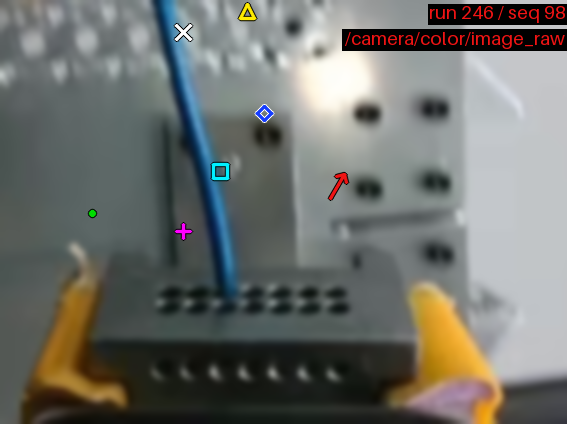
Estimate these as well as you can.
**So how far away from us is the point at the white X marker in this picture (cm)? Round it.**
35

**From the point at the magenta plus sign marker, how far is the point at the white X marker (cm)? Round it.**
8

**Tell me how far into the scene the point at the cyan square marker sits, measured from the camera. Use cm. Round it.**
35

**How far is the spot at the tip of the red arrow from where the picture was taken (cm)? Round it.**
37

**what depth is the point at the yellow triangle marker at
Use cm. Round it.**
35

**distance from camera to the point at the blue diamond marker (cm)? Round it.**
35

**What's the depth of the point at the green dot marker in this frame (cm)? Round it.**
35

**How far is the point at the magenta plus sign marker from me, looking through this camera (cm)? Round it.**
36

